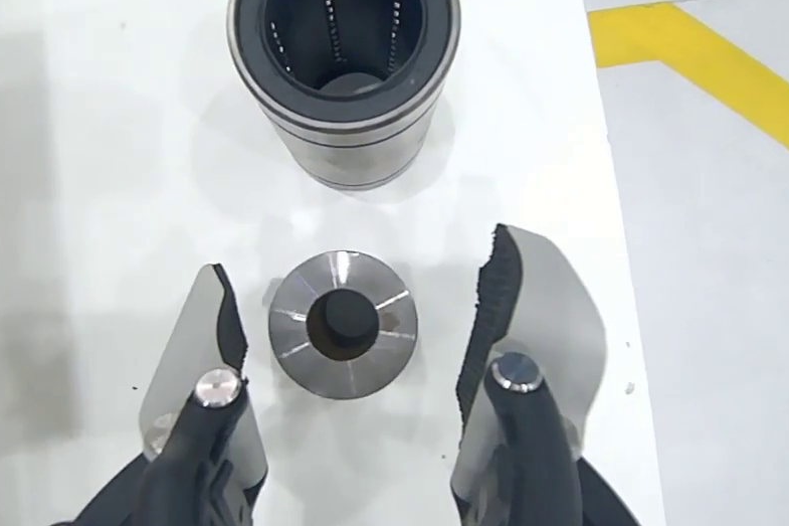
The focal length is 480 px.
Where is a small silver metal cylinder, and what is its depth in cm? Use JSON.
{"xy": [344, 14], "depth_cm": 12.8}
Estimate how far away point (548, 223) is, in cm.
16.5
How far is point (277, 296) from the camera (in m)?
0.139
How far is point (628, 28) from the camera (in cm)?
76.3
